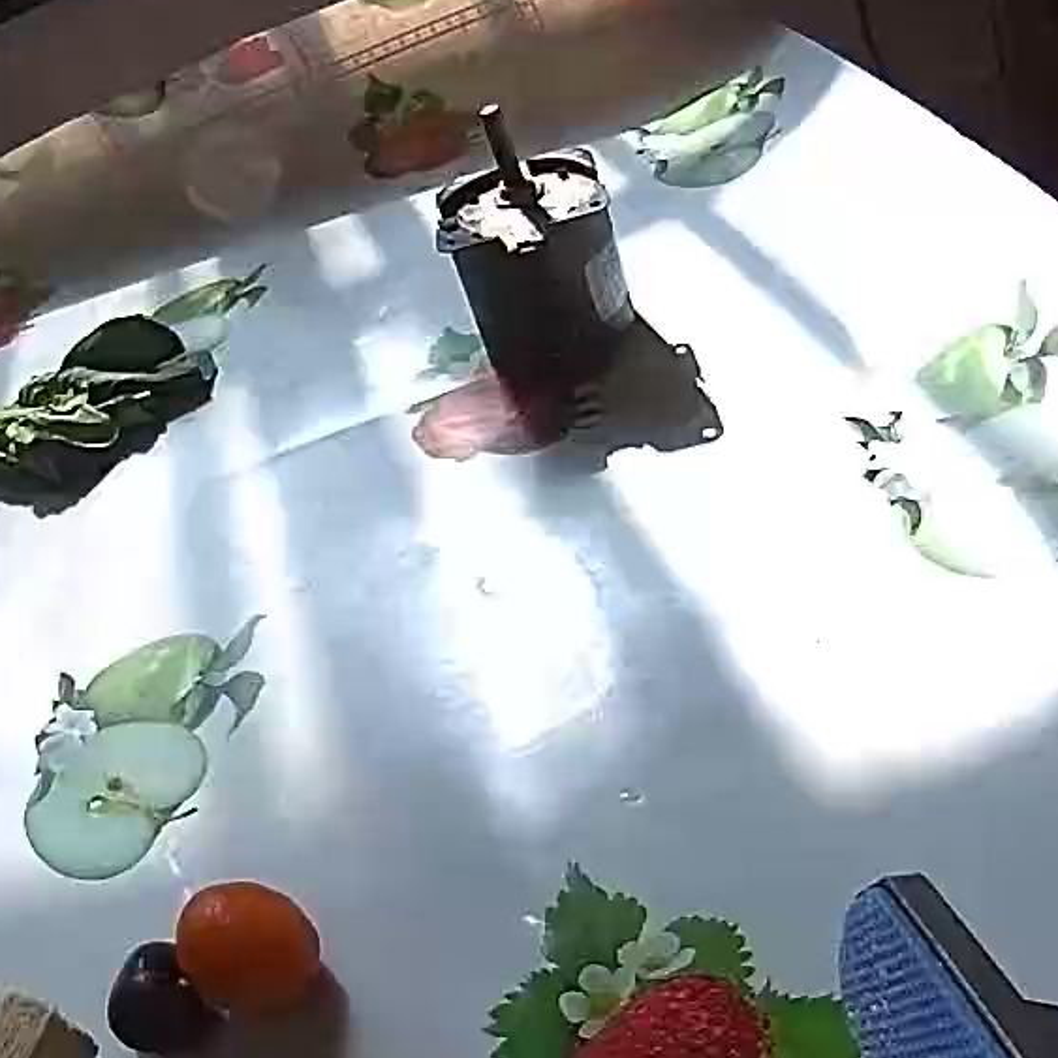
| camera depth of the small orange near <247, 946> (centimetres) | 24 |
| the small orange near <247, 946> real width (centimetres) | 3 |
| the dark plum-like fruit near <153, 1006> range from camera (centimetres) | 24 |
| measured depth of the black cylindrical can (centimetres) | 37 |
